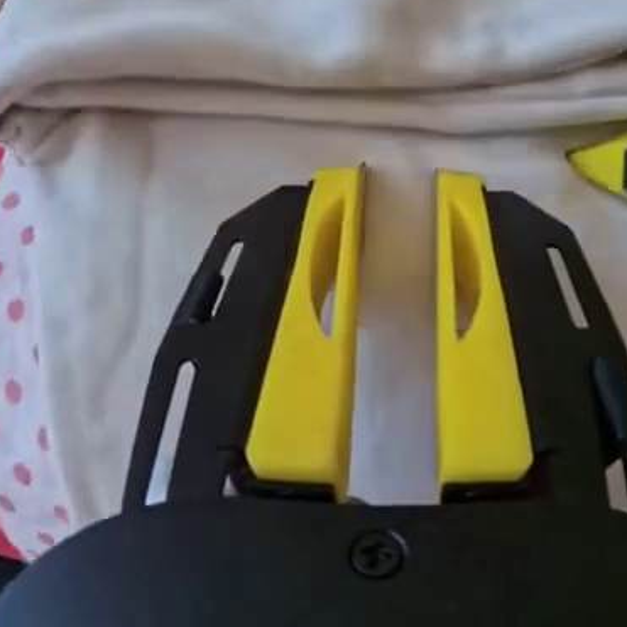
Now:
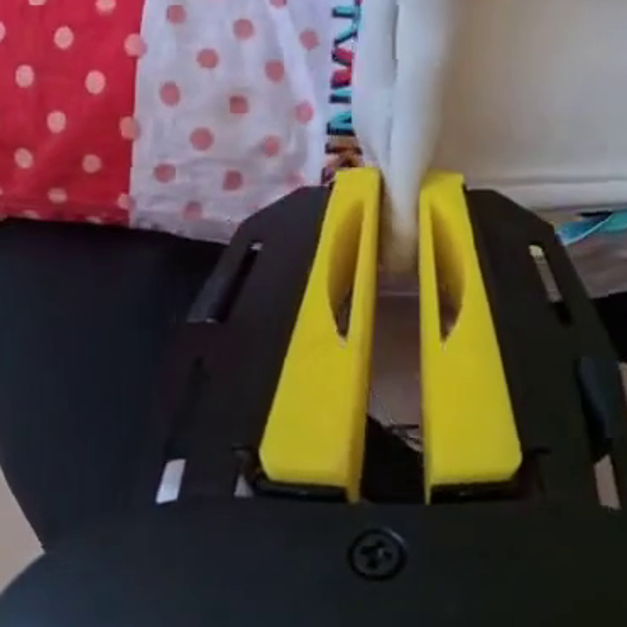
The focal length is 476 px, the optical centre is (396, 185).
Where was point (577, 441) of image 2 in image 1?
on the gripper
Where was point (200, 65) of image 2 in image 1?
[24, 480]
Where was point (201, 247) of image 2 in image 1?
hidden
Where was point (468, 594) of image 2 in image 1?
on the gripper
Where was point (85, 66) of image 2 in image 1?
out of view
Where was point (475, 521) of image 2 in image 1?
on the gripper
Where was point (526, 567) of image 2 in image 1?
on the gripper
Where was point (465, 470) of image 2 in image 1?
on the gripper
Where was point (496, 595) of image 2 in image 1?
on the gripper
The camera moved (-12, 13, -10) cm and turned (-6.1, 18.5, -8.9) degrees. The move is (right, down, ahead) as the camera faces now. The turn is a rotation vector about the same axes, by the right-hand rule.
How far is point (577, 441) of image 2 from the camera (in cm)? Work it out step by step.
Same point in image 1: it moves with the camera, so can't triangulate
Depth by eye: about 6.4 cm
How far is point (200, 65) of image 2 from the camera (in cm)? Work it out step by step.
Same point in image 1: (24, 480)
Lens distortion: too large to triangulate
Depth by eye: about 18.8 cm
